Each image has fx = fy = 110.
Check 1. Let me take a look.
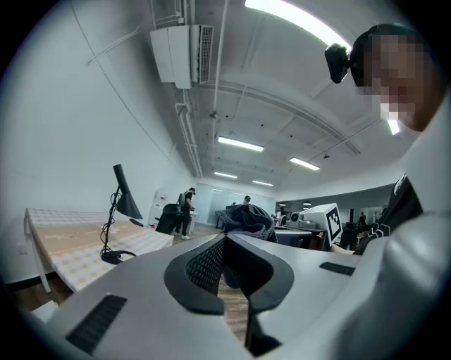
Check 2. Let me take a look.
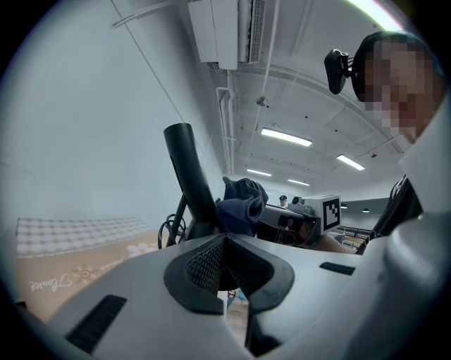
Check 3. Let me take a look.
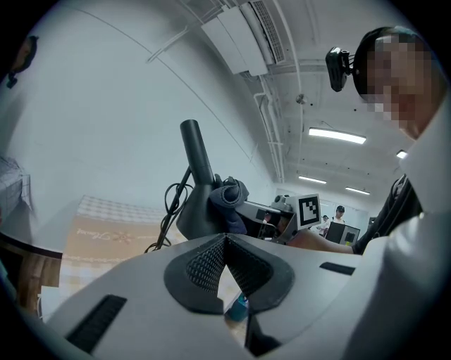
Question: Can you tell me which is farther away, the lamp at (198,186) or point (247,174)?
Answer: Point (247,174).

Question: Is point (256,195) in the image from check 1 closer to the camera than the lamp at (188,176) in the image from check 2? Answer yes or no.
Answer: No.

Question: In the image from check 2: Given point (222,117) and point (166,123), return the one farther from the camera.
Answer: Point (222,117).

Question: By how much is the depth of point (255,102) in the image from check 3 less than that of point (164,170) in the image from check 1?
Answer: 1.03 metres.

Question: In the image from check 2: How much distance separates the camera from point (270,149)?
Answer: About 4.23 metres.

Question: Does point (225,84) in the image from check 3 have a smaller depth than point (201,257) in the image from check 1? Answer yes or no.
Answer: No.

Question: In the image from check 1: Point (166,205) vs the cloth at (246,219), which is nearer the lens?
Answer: The cloth at (246,219).

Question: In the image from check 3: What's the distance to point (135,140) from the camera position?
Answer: About 0.74 metres.

